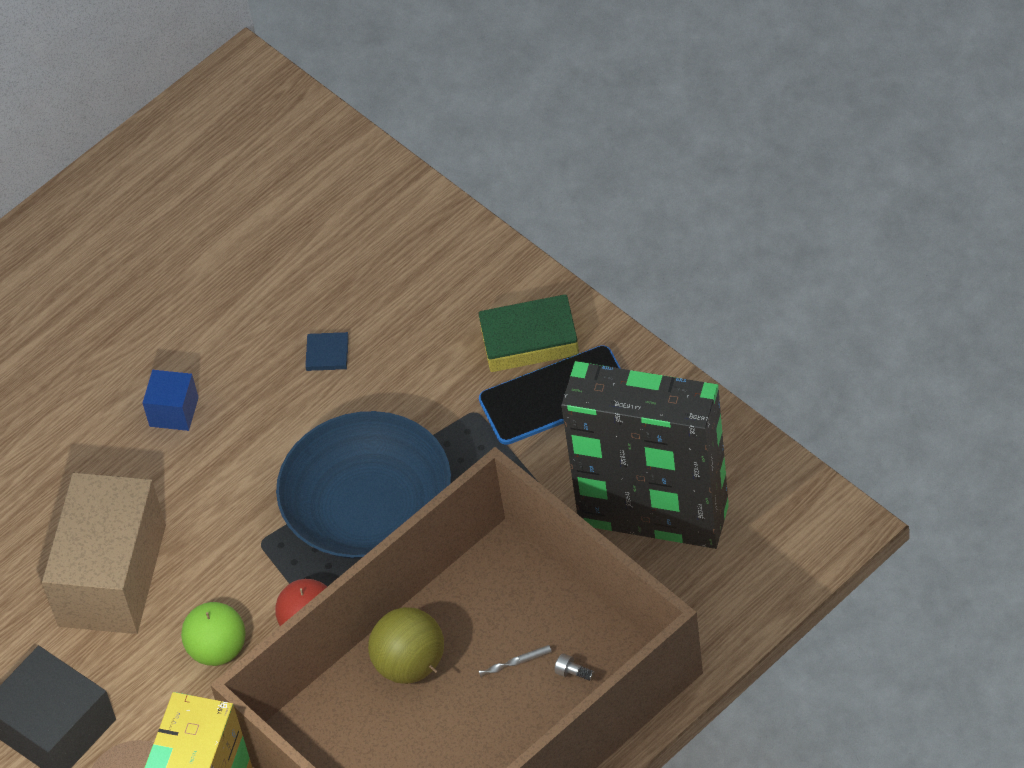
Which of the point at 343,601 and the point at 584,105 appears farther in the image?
the point at 584,105

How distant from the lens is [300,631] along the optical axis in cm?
389.4

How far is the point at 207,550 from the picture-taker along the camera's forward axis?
4.088 meters

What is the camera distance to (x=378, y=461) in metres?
4.125

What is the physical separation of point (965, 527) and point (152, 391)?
1259mm

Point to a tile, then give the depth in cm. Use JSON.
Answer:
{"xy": [327, 351], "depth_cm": 421.9}

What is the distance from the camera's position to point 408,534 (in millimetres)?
3939

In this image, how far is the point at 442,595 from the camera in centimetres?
402.1

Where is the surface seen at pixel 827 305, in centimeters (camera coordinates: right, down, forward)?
(43.0, -10.7, 515.3)

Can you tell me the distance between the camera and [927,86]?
17.583 feet

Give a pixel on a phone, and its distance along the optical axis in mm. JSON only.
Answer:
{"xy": [535, 397], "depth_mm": 4153}

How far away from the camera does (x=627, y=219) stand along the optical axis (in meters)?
5.272

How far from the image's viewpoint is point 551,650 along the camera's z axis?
155.98 inches

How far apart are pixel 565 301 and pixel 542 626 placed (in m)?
0.408

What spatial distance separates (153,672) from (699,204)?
1528mm

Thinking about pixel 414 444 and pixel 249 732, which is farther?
pixel 414 444

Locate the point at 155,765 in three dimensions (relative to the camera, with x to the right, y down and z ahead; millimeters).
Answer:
(-354, 378, 3750)

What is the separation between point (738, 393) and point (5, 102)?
1240 mm

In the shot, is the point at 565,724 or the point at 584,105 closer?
the point at 565,724
